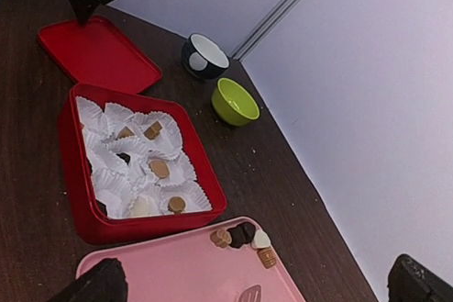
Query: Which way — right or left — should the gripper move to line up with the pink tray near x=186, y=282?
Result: left
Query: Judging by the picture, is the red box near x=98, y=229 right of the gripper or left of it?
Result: left
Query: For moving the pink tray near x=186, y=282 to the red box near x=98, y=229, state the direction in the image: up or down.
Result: up
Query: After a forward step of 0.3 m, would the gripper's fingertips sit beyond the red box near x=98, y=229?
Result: yes
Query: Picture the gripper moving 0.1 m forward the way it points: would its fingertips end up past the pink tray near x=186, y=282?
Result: no
